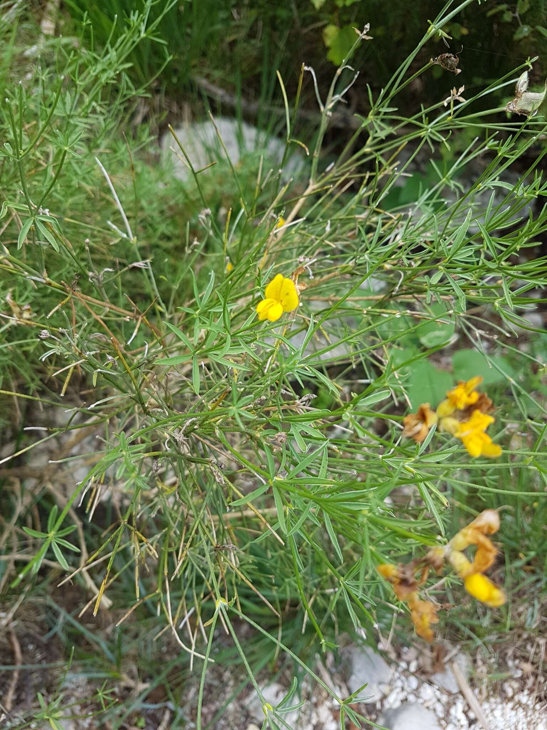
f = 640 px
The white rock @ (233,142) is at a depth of 24.9 inches.
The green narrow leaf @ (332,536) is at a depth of 11.0 inches.
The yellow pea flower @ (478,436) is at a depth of 9.6 inches.
